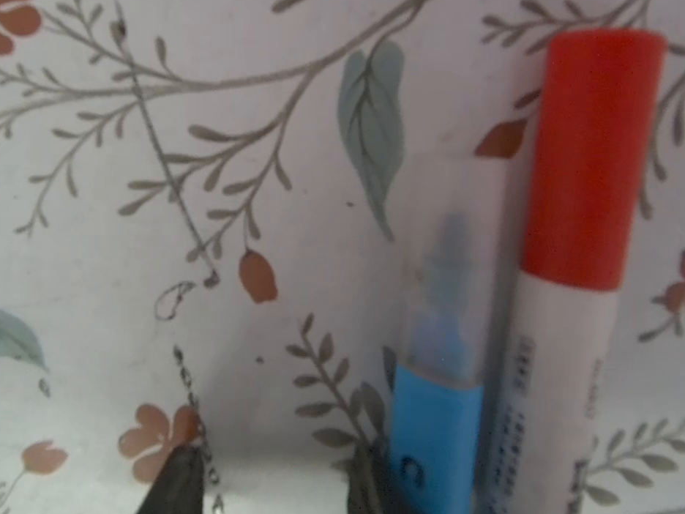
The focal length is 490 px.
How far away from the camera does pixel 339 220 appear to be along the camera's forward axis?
0.092m

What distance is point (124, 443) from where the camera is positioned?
0.317 ft

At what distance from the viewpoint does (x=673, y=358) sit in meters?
0.110

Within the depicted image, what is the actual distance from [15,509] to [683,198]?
142 millimetres

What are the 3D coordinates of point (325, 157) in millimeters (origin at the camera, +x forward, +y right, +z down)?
(89, -4, -17)

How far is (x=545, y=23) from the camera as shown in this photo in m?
0.089

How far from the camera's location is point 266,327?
9.5 cm

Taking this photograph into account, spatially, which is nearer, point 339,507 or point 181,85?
point 181,85

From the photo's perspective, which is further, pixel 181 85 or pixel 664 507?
pixel 664 507

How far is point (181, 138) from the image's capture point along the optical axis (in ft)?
0.276

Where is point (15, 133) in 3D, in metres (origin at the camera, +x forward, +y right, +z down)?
(0.079, -0.059, -0.021)

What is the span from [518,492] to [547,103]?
6.3cm

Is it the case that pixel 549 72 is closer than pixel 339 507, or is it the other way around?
pixel 549 72

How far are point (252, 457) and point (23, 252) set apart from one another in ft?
0.190

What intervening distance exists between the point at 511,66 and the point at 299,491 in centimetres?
8.7

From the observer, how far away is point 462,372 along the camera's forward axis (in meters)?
0.090

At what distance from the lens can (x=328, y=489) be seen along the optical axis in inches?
4.16

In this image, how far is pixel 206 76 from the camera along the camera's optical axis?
0.269 feet

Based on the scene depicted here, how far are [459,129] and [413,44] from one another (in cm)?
1.7

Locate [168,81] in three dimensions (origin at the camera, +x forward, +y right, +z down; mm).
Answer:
(81, -31, -29)

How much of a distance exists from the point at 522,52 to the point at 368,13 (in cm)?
2.9
